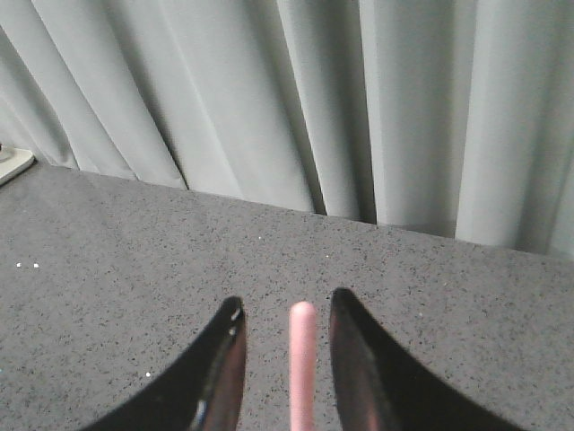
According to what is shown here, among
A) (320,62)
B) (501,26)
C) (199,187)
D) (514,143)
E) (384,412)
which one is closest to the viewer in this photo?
(384,412)

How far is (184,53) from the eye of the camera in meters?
0.451

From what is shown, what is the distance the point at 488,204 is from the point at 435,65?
5.35 inches

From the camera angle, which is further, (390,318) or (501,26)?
(390,318)

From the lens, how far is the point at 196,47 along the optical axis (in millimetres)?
433

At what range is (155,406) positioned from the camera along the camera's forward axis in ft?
0.219

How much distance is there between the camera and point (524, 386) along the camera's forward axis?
320mm

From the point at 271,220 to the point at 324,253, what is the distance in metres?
0.090

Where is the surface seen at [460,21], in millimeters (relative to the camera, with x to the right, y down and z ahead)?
(143, -148, 361)

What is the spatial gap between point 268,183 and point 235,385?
0.440 meters

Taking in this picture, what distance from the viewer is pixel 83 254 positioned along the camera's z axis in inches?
21.45

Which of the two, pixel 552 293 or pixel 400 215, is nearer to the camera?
pixel 552 293

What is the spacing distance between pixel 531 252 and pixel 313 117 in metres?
0.256

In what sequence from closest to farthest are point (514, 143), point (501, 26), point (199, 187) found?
point (501, 26) < point (514, 143) < point (199, 187)

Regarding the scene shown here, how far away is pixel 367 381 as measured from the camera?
73 mm

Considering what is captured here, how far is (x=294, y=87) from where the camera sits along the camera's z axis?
443 millimetres

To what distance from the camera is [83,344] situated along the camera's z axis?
16.93 inches

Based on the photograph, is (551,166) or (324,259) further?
(324,259)

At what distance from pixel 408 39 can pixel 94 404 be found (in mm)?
401

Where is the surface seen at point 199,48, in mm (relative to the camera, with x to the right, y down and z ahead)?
(-83, -153, 432)

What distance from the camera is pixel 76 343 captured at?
43.3cm

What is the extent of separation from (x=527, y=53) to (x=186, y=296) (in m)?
0.369

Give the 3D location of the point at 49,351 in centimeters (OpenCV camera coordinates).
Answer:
(-22.7, 14.1, 43.1)
